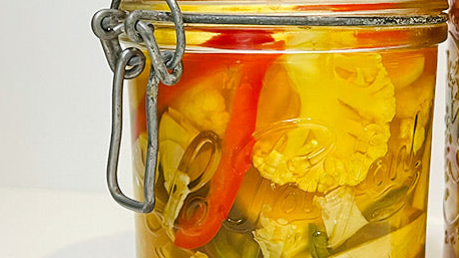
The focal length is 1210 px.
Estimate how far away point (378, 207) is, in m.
0.376
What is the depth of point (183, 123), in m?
0.367
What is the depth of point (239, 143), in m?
0.359
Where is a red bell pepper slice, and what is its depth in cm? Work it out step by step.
Position in the image: (231, 142)
Opposite edges: (202, 244), (257, 33)
Size in the image = sqrt((257 - 202)^2 + (244 - 33)^2) = 218 px
Physical size: about 6.4 cm
Depth = focal length * physical size / size in the image = 1210 * 6.4 / 218 = 35.5 cm
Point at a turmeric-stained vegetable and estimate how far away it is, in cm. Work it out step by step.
Position in the image: (330, 122)
Opposite edges: (285, 184), (377, 54)
Size in the image = sqrt((377 - 285)^2 + (184 - 54)^2) = 159 px
Physical size: about 4.7 cm
Depth = focal length * physical size / size in the image = 1210 * 4.7 / 159 = 35.8 cm
